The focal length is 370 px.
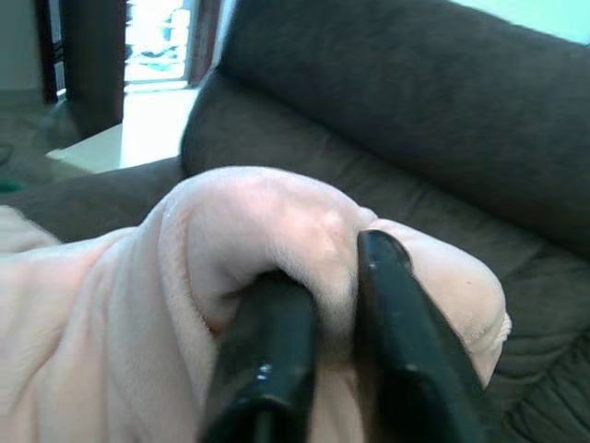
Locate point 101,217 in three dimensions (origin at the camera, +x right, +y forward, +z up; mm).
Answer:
(-270, 519, -4)

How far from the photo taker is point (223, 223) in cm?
7.1

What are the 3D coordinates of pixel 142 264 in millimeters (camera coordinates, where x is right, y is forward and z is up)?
(-36, 87, -12)

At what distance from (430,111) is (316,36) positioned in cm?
18.3

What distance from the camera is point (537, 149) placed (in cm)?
41.6

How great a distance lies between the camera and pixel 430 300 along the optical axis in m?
0.065

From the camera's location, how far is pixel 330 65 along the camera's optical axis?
50.0cm

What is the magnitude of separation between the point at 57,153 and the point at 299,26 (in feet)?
2.585

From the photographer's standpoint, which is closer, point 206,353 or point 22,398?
point 206,353

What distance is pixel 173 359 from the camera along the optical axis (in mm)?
80

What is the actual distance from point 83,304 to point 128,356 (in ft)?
0.090

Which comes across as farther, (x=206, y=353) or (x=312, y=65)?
(x=312, y=65)

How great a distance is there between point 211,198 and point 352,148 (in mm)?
476

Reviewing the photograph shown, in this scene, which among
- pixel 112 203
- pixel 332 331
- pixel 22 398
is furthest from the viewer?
pixel 112 203

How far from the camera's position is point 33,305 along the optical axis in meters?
0.104

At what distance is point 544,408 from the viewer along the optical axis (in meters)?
0.467

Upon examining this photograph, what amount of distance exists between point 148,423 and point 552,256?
50.9cm

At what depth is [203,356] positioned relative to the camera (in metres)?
0.073

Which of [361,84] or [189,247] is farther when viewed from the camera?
[361,84]

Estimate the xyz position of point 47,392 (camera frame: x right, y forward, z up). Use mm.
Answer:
(-64, 96, -46)

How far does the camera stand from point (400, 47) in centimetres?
46.0

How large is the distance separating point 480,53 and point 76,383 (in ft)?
1.603

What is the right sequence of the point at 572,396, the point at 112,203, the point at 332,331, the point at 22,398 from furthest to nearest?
the point at 112,203 → the point at 572,396 → the point at 22,398 → the point at 332,331
